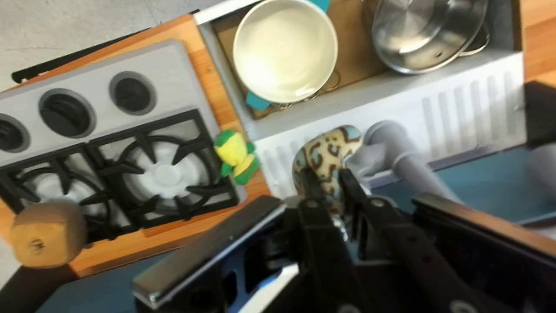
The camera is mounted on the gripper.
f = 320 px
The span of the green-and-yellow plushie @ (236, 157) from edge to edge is 4 cm.
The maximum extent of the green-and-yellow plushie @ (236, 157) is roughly 7 cm.
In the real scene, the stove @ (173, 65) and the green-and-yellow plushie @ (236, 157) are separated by 12 cm, point to point.
